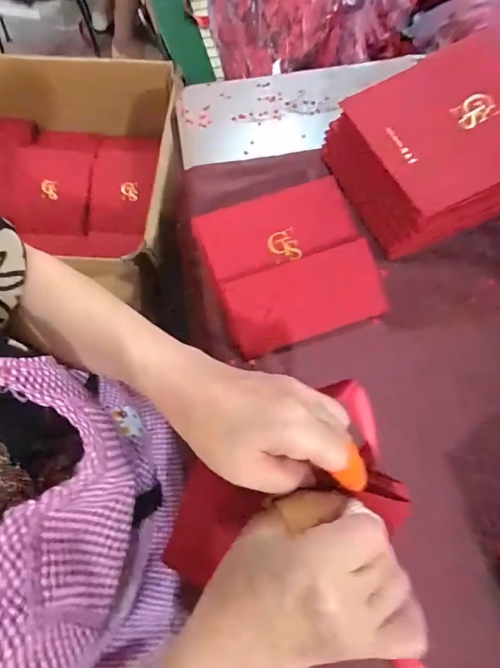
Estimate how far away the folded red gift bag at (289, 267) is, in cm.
37.9
